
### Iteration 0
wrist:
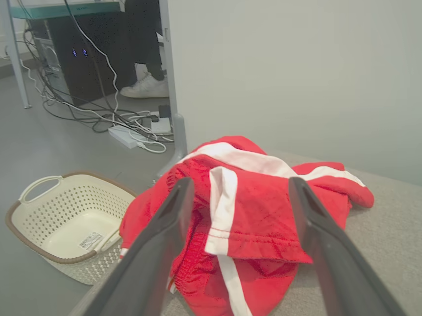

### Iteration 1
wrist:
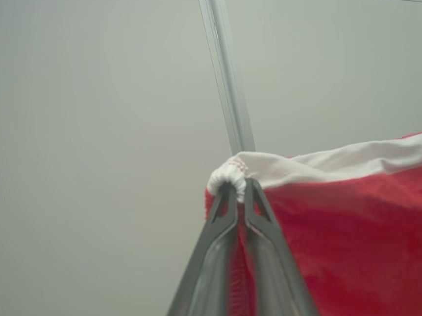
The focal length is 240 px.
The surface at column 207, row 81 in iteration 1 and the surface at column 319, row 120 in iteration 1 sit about 37 centimeters from each other.
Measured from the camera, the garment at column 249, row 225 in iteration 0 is 18 centimeters away.
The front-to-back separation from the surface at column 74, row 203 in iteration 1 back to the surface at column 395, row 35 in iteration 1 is 31 centimeters.
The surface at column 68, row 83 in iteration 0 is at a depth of 135 centimeters.
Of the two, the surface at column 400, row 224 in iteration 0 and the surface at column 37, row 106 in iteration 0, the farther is the surface at column 37, row 106 in iteration 0.
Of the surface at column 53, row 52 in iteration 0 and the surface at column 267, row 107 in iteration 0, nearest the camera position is the surface at column 267, row 107 in iteration 0.
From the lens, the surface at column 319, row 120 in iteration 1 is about 73 centimeters away.
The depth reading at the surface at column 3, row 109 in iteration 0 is 143 centimeters.
